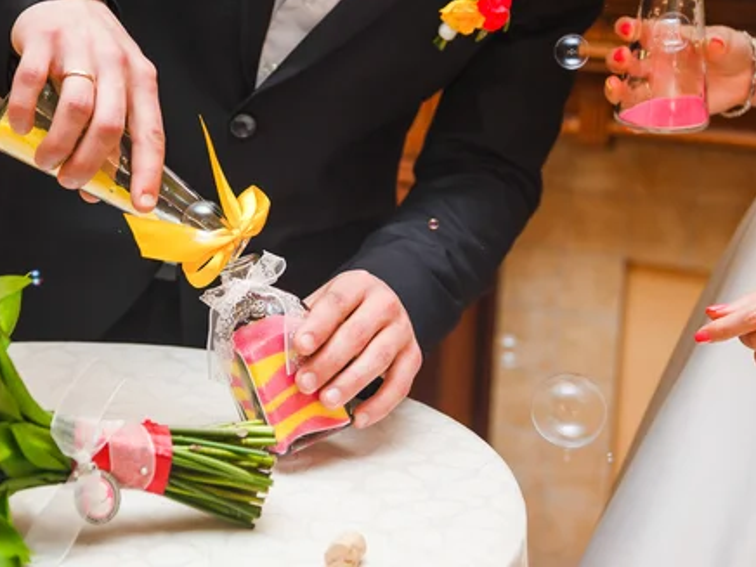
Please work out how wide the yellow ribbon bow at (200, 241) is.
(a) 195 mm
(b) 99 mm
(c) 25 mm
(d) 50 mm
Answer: b
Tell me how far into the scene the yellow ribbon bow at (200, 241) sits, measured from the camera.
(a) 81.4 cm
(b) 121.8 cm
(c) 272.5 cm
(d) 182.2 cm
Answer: b
